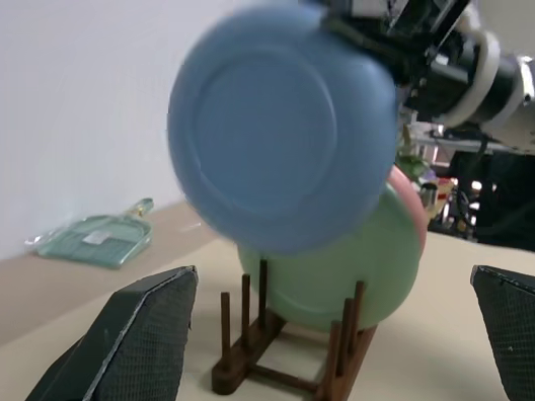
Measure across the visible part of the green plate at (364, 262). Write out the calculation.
Real size ≈ 17.2 cm
Opposite edges: (268, 302), (419, 240)
Apparent size = √((419 - 268)² + (302 - 240)²) = 163 px
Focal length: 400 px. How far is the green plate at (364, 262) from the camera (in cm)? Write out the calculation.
Depth = focal length · real size / apparent size = 400 · 17.2 / 163 = 42.2 cm
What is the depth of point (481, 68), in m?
0.254
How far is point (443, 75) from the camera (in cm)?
25.1
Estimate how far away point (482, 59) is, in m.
0.253
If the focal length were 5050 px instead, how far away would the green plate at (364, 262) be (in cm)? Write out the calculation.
Depth = focal length · real size / apparent size = 5050 · 17.2 / 163 = 532.9 cm
